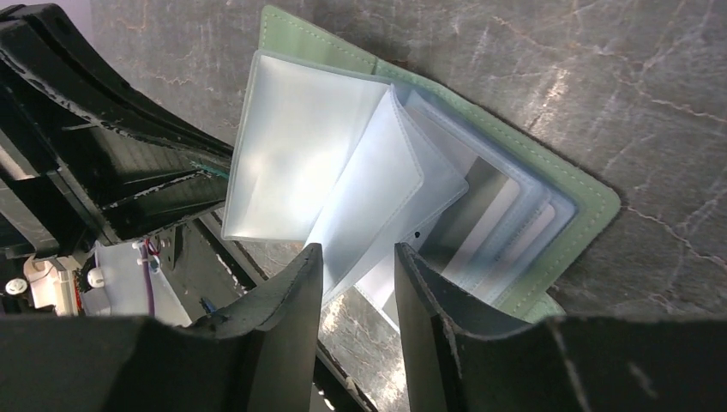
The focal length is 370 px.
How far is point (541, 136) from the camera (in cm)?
12.2
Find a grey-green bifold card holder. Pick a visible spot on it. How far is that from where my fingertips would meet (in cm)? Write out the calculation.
Where the fingertips would meet: pixel (358, 250), depth ≈ 14.9 cm
Grey-green bifold card holder: pixel (377, 165), depth ≈ 13.4 cm
Forward = object depth − fingertip depth = 13.4 − 14.9 = -1.5 cm
Right of the fingertips ≈ 0.7 cm
Down from the fingertips ≈ -3.2 cm
Straight-line distance = √(forward² + right² + down²) = √((-1.5)² + 0.7² + (-3.2)²) = 3.6 cm
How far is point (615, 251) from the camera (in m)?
0.113
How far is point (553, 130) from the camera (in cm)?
11.9
